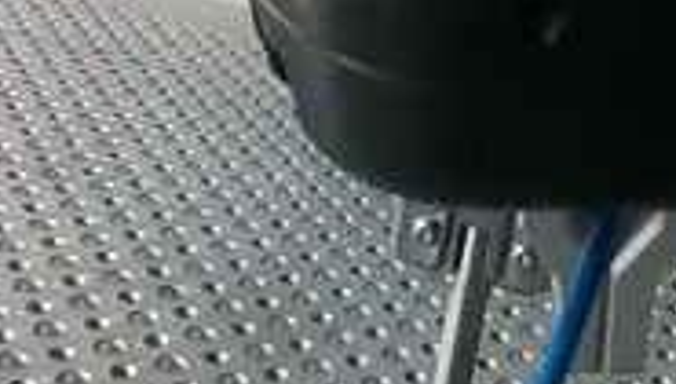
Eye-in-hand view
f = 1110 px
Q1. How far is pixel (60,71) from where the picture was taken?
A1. 57.3cm.

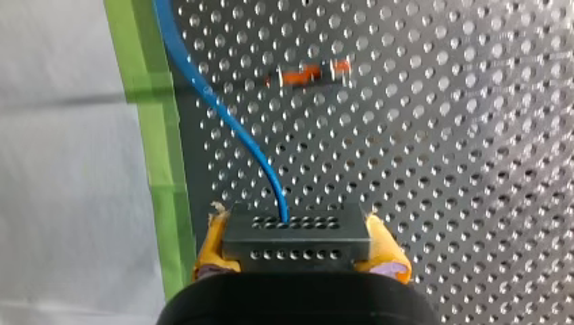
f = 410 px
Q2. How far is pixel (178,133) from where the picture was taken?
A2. 38.5cm.

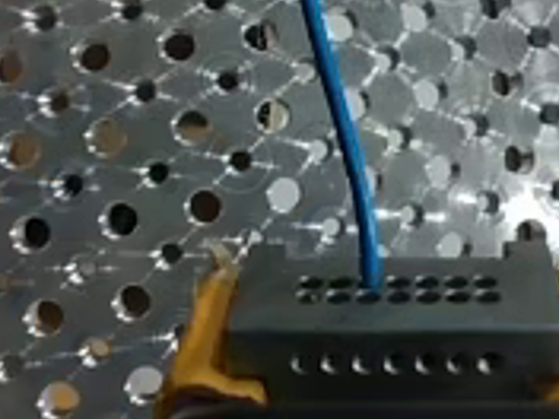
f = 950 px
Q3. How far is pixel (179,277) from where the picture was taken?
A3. 23.5cm.

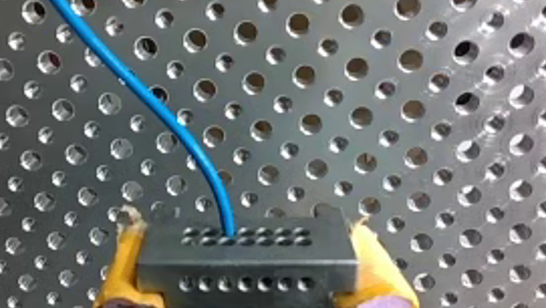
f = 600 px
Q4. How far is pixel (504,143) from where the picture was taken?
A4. 24.8cm.

